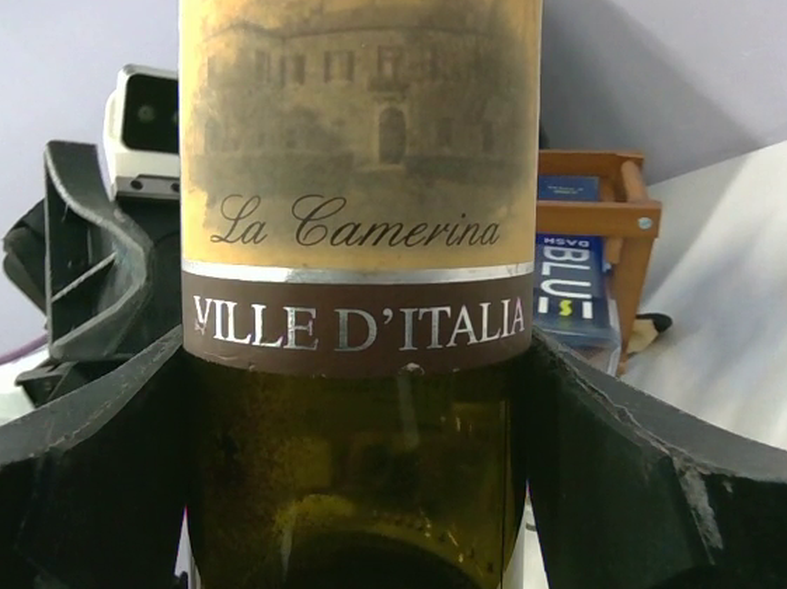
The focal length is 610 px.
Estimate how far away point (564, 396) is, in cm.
10.5
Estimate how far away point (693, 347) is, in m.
0.503
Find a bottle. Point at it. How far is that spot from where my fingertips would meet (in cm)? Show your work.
Where the fingertips would meet: pixel (360, 335), depth ~ 15.0 cm
Bottle: pixel (359, 30), depth ~ 9.3 cm
Forward = object depth - fingertip depth = 9.3 - 15.0 = -5.7 cm
Right of the fingertips ~ 0.0 cm
Down from the fingertips ~ -5.3 cm
Distance = sqrt(forward**2 + right**2 + down**2) = sqrt((-5.7)**2 + 0.0**2 + (-5.3)**2) = 7.8 cm
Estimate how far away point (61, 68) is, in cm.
79.0
